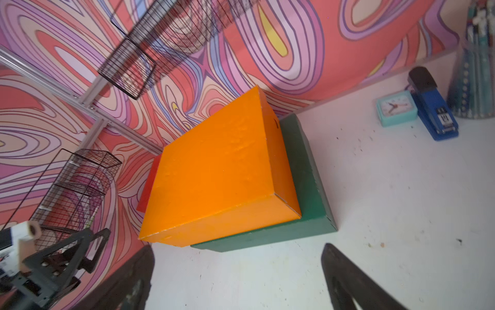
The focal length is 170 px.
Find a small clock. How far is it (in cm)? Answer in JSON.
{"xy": [396, 107], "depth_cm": 39.0}
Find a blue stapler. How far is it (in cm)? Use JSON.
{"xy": [431, 105], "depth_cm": 34.5}
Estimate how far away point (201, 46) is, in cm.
50.4
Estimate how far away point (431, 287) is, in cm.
26.8
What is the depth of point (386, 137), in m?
0.402
